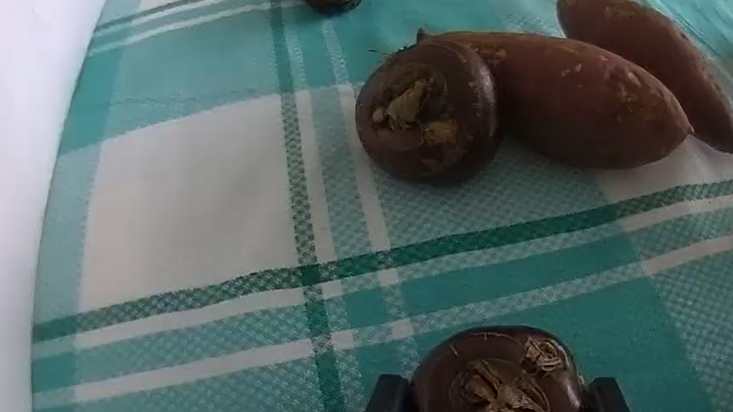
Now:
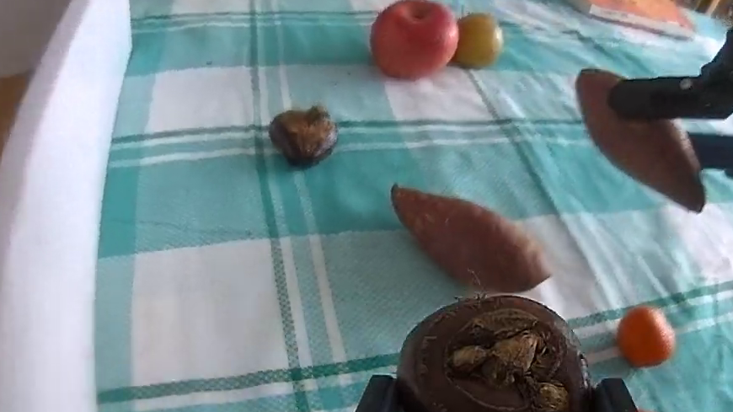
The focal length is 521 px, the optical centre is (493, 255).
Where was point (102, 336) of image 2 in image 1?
[50, 250]
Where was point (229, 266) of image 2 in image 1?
[222, 135]
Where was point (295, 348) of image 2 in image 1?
[309, 235]
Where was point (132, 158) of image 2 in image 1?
[117, 40]
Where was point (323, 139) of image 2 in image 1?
out of view
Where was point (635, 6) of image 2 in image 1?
out of view
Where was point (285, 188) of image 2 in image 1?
[306, 37]
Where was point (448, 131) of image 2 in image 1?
out of view
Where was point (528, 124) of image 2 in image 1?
out of view
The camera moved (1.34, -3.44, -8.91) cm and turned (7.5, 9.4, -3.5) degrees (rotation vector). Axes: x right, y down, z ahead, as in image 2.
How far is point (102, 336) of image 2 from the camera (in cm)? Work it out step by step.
Match in image 1: (50, 250)
Lens distortion: too large to triangulate
Estimated depth ≈ 19.2 cm
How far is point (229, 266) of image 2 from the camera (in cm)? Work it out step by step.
Match in image 1: (222, 135)
Lens distortion: too large to triangulate
Estimated depth ≈ 24.0 cm
